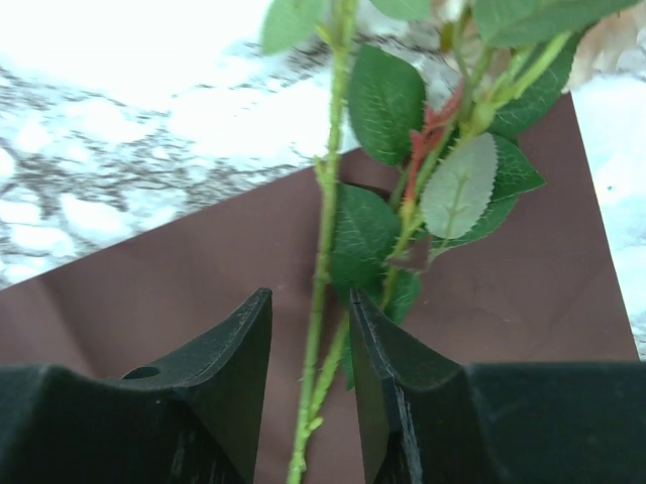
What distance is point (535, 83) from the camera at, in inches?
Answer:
That's 5 in.
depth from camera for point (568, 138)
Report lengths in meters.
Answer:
Somewhere near 0.16 m.
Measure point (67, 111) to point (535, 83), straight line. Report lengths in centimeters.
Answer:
Somewhere around 20 cm.
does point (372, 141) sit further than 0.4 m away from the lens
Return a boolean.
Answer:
false
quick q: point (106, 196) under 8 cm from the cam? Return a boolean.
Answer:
false
